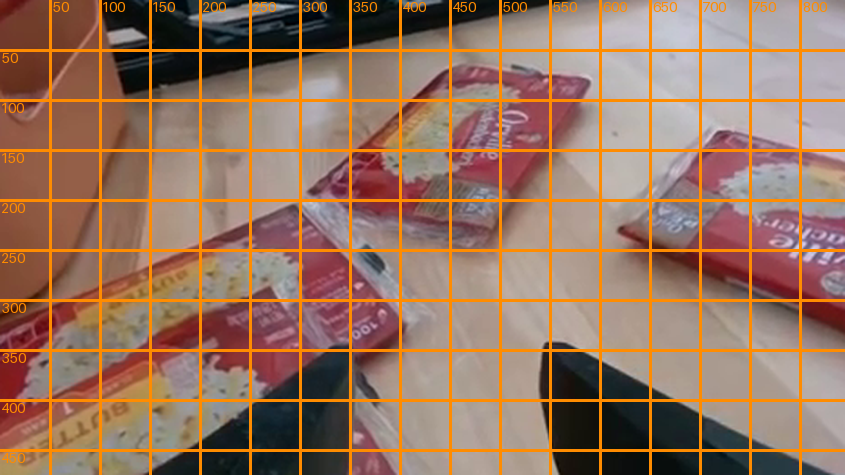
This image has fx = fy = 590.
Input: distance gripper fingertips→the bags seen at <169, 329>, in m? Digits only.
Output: 0.16
